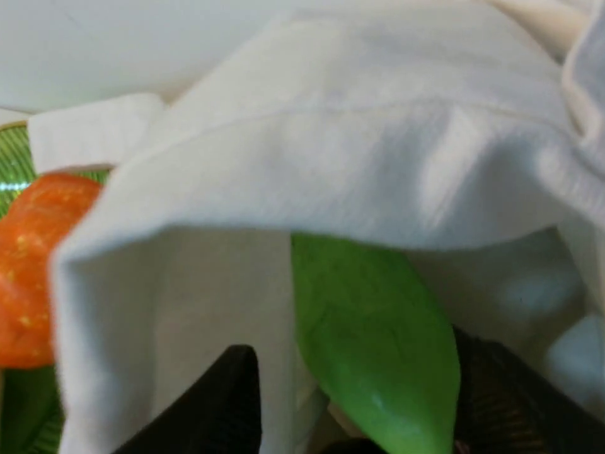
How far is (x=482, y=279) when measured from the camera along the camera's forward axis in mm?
229

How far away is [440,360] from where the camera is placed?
16.4cm

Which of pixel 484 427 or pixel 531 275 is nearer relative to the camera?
pixel 484 427

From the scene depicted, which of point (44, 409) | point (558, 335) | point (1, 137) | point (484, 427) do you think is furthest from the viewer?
point (1, 137)

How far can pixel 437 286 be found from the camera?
0.233 metres

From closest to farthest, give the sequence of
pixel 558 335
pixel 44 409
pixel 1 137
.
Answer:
pixel 558 335 < pixel 44 409 < pixel 1 137

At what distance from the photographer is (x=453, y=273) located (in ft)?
0.758

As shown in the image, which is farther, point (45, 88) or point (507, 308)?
point (45, 88)

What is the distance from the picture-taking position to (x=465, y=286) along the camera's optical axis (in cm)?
23.1

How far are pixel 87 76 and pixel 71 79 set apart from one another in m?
0.012

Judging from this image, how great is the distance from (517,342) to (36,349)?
19.0 centimetres

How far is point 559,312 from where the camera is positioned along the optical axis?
0.720 ft

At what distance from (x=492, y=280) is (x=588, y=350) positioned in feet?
0.143

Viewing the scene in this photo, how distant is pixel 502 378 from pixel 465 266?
0.472 ft

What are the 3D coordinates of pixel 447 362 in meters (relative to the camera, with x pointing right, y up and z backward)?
(0.042, -0.040, -0.164)

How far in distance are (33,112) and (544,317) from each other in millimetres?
278

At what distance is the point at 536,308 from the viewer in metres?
0.222

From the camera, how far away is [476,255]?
0.748 feet

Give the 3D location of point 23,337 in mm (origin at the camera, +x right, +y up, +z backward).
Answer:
(-107, -43, -227)

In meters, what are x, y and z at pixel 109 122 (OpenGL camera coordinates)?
(-0.084, 0.046, -0.254)

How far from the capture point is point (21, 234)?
0.233 meters

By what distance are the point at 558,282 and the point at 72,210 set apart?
197 mm

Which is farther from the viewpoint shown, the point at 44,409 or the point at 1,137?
the point at 1,137
